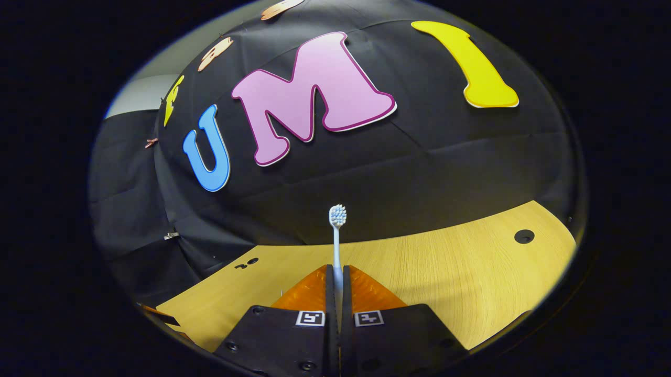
(1) Depth estimate for the toothbrush at pixel (336, 223), please. Report lengths in cm.
Solution: 16.1 cm.
(2) What's the depth to the spot at (281, 211)? Report lengths in cm.
Solution: 49.7 cm.
(3) farther from camera: the spot at (248, 259) than the spot at (275, 162)? True or false?
Solution: True.
(4) Which of the two, the spot at (267, 240) or the spot at (429, 183), is further from the camera?
Solution: The spot at (267, 240).
